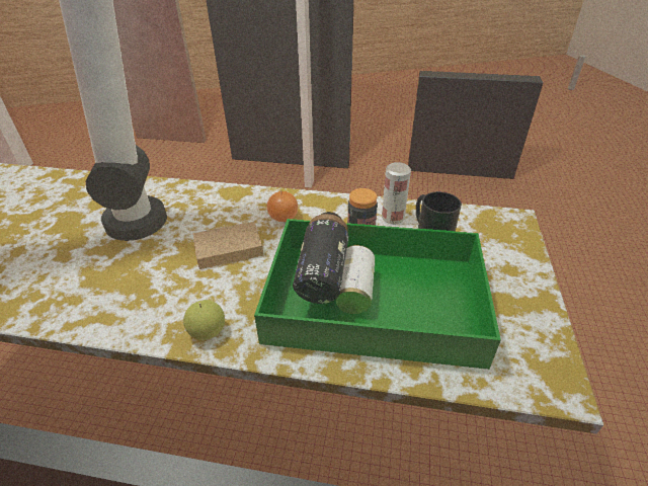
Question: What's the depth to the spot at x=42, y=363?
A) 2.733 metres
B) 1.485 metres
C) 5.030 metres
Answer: B) 1.485 metres

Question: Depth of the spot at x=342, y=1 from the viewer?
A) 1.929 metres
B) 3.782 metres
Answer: A) 1.929 metres

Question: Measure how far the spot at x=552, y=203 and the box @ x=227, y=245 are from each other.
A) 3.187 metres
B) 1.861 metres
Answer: B) 1.861 metres

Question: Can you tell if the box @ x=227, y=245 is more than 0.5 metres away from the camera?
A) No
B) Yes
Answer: B) Yes

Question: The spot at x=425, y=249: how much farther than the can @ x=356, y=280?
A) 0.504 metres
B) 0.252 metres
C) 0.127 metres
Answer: C) 0.127 metres

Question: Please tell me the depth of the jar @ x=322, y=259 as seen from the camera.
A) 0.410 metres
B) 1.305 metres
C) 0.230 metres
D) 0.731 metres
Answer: D) 0.731 metres

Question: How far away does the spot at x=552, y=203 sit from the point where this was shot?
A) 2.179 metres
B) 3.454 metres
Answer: A) 2.179 metres

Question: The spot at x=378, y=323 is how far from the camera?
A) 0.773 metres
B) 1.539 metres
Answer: A) 0.773 metres

